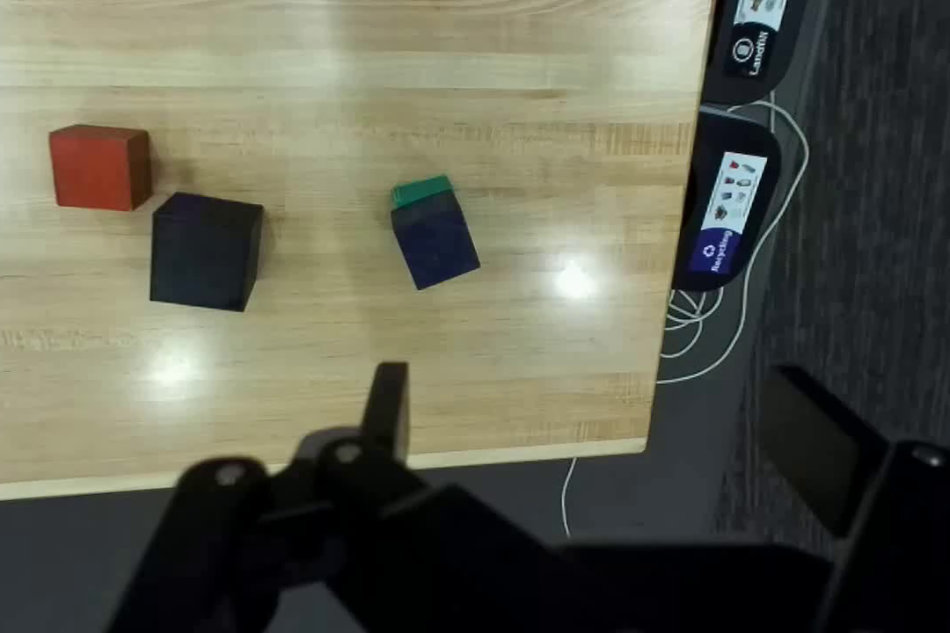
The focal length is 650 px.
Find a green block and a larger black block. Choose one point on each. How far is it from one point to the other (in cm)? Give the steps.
Green block: pixel (419, 190), depth ≈ 51.3 cm
Larger black block: pixel (204, 227), depth ≈ 45.1 cm
Gap across the image ≈ 15.0 cm
Depth gap = 51.3 − 45.1 = 6.2 cm
Distance = √(gap across the image² + depth gap²) = √(15.0² + 6.2²) = 16.2 cm
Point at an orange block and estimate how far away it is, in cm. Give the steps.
Location: (98, 155)
Opposite edges: (100, 127), (100, 207)
Span in the image = 207 − 127 = 80 px
Actual span ≈ 5.6 cm
Depth = focal length × actual span ÷ span in the image = 650 × 5.6 ÷ 80 = 45.5 cm
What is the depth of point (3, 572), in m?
1.41
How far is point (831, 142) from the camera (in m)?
1.53
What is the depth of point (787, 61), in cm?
102.3
